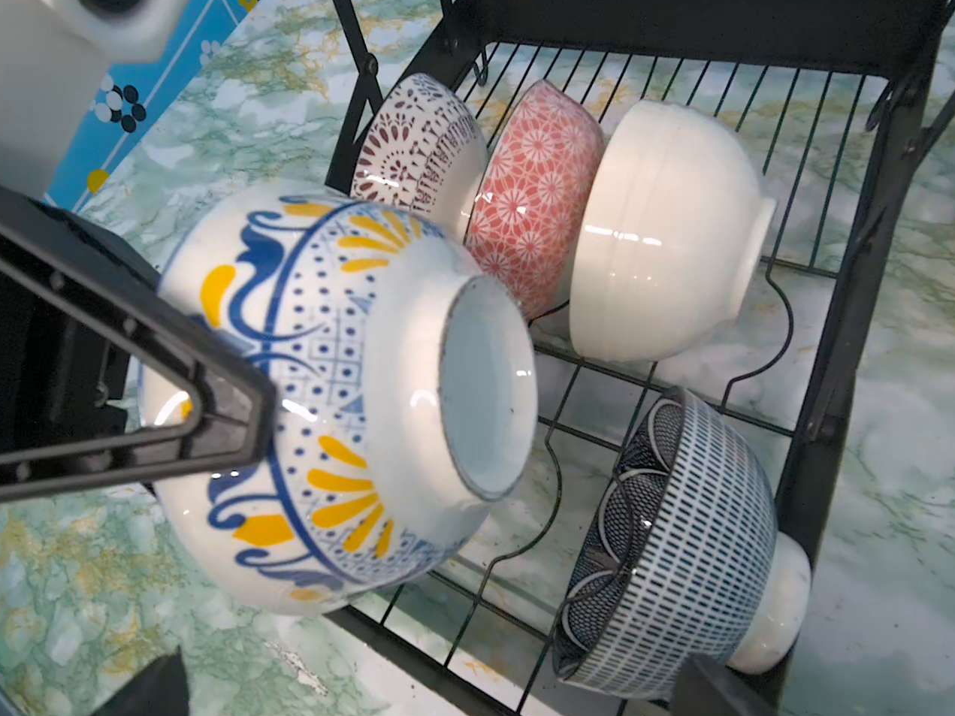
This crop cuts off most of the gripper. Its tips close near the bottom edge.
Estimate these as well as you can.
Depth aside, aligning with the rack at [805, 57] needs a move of 244mm right and 125mm up.
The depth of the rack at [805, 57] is 319mm.
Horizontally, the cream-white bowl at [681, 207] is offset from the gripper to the right.
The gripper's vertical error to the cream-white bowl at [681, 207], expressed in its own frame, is 61mm up.
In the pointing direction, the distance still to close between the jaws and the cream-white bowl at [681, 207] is 151mm.
